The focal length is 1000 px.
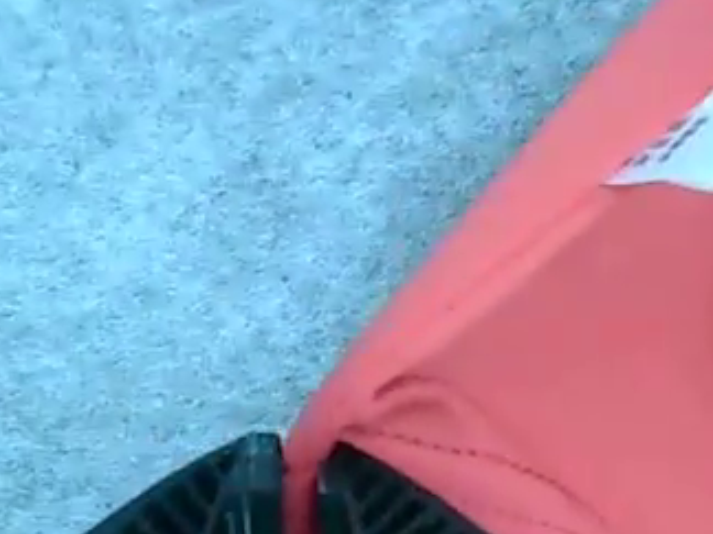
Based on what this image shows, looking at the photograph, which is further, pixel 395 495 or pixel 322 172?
pixel 322 172

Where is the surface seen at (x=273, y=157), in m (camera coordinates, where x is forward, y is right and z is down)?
(0.180, -0.015, -0.020)

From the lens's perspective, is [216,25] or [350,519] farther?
[216,25]

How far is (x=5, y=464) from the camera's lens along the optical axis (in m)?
0.207

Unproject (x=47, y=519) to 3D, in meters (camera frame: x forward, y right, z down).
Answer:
(0.213, -0.067, 0.054)

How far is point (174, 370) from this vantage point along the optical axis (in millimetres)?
199

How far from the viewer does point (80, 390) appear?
0.200 m

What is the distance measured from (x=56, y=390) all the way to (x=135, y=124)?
59mm

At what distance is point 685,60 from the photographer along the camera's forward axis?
0.483 ft

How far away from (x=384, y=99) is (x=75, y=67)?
54 mm

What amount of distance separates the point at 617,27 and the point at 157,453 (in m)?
0.122

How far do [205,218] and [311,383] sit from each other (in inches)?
1.63

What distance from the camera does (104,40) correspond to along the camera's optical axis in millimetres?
170

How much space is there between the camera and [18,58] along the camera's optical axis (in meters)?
0.171

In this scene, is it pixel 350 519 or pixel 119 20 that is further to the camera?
pixel 119 20

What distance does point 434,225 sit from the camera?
18.8 cm

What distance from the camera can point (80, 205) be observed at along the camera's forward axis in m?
0.183
